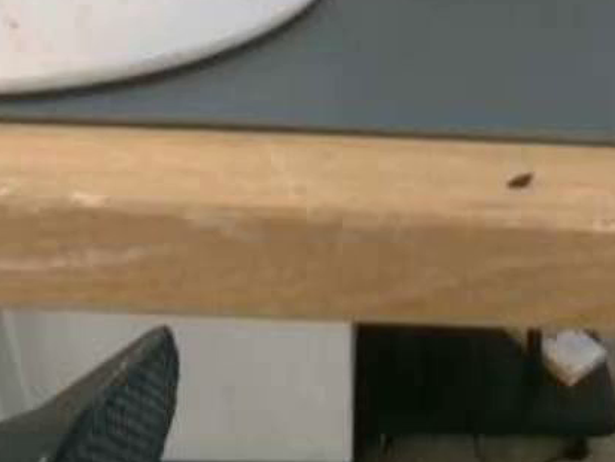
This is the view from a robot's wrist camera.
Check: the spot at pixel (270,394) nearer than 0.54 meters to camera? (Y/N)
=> N
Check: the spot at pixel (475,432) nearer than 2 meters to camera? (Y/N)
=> Y
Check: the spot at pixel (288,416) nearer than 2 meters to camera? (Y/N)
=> Y
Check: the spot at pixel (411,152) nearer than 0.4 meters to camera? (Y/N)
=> Y
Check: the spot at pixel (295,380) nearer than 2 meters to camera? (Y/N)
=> Y
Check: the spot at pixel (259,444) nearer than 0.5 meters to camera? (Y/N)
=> N
